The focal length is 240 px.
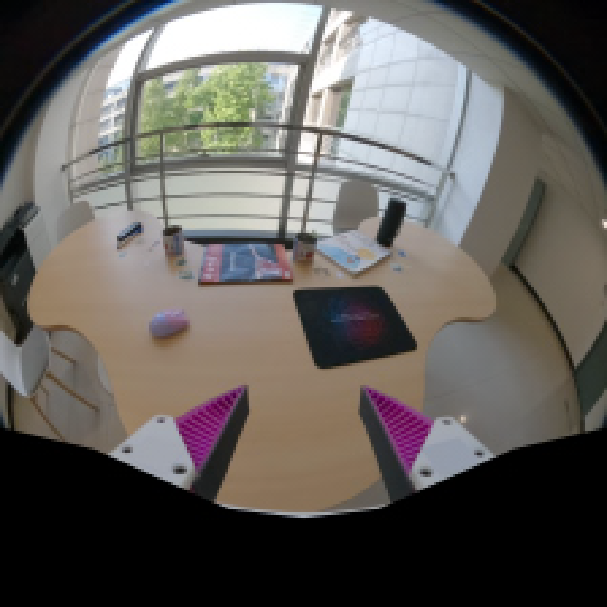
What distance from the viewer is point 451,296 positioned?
2.591 feet

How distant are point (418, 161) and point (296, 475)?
7.752 ft

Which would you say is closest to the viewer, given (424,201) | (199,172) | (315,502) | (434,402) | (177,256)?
(315,502)

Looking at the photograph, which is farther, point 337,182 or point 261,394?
point 337,182

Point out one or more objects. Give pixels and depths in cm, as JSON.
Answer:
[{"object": "dark mouse mat", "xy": [353, 326], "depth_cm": 60.2}, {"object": "wooden table", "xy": [258, 367], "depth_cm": 47.7}]

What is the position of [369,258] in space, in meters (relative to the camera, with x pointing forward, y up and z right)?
(0.844, 0.162, 0.244)

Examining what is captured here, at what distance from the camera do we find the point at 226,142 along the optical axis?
4.932 ft

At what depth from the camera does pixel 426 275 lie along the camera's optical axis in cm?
86.6

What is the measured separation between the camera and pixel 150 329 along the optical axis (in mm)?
467

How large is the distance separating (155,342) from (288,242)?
70.80 inches

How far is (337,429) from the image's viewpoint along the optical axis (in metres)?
0.403

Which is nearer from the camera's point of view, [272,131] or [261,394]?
[261,394]

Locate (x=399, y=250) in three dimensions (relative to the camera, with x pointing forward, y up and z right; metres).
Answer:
(0.969, 0.229, 0.421)

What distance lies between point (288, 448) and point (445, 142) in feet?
9.062

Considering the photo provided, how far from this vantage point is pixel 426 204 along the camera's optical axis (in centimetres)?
214.2

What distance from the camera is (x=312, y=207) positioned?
202.7 centimetres

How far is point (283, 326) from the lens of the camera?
0.567 m

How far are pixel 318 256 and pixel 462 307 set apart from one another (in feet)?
1.911
